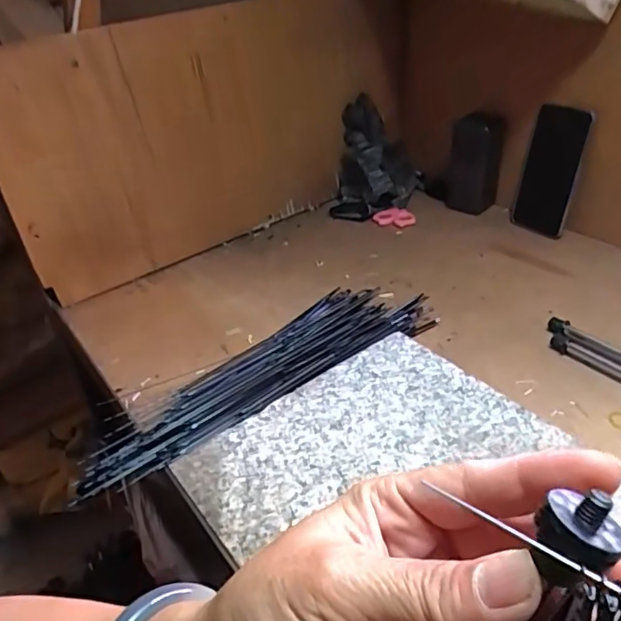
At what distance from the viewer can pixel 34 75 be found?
1.824ft

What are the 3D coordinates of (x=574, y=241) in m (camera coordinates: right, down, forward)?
(0.342, -0.089, 0.722)

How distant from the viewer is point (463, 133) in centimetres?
85.5

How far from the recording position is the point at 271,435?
1.522 ft

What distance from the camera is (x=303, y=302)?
0.67 m

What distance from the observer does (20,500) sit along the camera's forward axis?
1.29m

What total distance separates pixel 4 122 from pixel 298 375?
389mm

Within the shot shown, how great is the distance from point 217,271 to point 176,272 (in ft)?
0.20

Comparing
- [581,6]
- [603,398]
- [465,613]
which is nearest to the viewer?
[465,613]

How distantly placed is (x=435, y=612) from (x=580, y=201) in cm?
67.3

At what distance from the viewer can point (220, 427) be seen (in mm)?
475

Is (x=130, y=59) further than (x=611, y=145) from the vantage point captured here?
No

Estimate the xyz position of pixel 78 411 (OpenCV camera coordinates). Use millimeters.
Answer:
(-529, 231, 1271)

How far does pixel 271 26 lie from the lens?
726 mm

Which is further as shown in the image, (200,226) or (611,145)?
(200,226)

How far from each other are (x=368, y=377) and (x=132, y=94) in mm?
422

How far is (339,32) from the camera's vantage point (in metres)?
0.81

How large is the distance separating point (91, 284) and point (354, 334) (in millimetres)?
361

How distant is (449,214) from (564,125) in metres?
0.21

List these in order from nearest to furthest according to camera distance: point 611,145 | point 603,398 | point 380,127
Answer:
point 603,398
point 611,145
point 380,127

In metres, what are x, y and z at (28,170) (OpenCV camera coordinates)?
(-0.305, -0.152, 0.603)

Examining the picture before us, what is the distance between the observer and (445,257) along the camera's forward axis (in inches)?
28.87

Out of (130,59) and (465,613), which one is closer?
(465,613)
